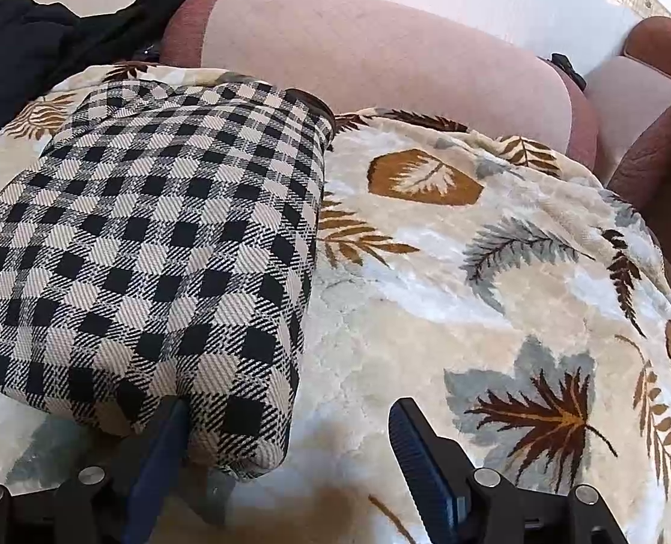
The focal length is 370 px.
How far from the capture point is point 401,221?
311 mm

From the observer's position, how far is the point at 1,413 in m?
0.112

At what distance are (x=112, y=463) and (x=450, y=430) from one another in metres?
0.160

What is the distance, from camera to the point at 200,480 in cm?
12.8

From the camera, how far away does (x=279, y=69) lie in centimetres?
49.7

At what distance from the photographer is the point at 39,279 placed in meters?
0.126

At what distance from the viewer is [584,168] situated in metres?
0.512

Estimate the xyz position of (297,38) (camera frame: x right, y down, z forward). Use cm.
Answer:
(-4.6, -35.9, 47.9)

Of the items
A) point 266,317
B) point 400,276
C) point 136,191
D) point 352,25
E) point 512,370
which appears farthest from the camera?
point 352,25

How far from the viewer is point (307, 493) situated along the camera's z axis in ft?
0.434

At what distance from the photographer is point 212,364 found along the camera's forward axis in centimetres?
11.8

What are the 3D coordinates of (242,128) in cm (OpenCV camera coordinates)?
(-5.9, -9.7, 22.8)

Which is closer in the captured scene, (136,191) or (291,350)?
(291,350)

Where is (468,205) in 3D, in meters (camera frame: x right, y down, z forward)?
(0.141, -0.071, 0.368)

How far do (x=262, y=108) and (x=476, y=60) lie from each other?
0.433 m

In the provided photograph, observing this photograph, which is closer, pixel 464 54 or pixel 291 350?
pixel 291 350

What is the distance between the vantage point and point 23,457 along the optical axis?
10.3 cm

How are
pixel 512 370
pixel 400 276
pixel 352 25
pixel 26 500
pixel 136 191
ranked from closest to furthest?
1. pixel 26 500
2. pixel 136 191
3. pixel 512 370
4. pixel 400 276
5. pixel 352 25

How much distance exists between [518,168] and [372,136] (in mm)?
228

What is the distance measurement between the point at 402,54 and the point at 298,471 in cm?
56.1

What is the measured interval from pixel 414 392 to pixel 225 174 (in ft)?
0.498

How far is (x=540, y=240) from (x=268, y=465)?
0.357m

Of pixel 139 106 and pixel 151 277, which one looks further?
pixel 139 106
